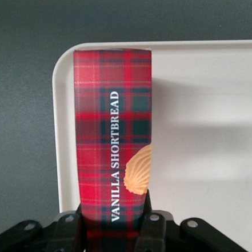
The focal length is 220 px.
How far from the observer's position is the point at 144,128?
11.4 centimetres

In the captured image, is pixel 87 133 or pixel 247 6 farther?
pixel 247 6

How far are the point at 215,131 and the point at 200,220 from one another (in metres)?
0.127

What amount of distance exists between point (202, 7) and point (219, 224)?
215 millimetres

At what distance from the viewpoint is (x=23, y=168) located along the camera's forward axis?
0.222 metres

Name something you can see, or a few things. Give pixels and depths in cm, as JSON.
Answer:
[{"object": "red cookie box", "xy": [113, 135], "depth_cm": 11.4}, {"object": "tray", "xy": [232, 130], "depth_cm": 21.6}]

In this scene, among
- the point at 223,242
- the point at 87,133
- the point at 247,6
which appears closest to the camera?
the point at 223,242

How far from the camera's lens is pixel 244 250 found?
0.088 meters

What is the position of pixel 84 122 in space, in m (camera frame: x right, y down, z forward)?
(-0.021, -0.002, 0.114)

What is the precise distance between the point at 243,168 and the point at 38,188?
20.7cm

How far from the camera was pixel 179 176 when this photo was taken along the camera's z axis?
0.719 ft

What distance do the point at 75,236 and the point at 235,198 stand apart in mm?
184

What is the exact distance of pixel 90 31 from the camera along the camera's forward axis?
21.2cm

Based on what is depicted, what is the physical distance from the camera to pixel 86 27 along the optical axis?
0.696 ft

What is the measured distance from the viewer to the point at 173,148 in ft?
0.714

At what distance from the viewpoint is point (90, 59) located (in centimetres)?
11.0

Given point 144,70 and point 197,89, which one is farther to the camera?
point 197,89

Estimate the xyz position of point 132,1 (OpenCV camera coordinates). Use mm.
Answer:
(7, -118, 210)
